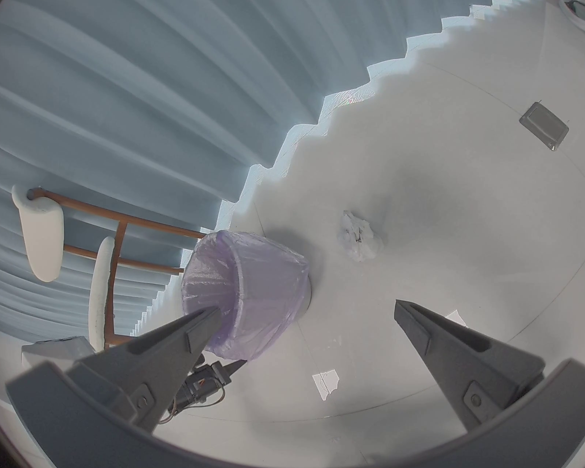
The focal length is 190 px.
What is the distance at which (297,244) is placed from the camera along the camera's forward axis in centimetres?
55.1

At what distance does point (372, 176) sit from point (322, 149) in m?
0.210

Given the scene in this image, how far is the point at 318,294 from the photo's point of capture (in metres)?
0.474

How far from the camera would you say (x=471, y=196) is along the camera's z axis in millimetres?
290

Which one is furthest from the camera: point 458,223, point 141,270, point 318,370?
point 141,270

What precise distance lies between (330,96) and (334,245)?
0.547 meters

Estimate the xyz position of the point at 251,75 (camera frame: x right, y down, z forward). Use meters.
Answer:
(-0.127, -0.444, 0.425)

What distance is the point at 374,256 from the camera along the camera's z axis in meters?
0.383

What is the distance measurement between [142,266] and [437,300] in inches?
44.03

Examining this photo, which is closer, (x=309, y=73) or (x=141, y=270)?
(x=309, y=73)

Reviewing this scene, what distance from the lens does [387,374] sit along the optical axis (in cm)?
32.7

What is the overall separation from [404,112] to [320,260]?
484 mm

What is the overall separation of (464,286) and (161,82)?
0.787 m

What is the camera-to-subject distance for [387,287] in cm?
37.4

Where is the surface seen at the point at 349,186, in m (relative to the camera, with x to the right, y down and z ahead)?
(0.154, -0.128, 0.483)

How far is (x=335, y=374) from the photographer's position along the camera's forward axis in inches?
15.58

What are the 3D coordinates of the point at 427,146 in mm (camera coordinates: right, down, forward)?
(331, -212, 365)

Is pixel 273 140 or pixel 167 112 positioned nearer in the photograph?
pixel 167 112

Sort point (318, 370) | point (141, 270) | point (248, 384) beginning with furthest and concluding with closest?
1. point (141, 270)
2. point (248, 384)
3. point (318, 370)

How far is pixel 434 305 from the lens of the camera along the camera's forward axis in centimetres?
30.6

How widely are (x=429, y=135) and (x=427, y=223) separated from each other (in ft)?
0.771

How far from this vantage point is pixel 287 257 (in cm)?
38.4

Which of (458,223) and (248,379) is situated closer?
(458,223)
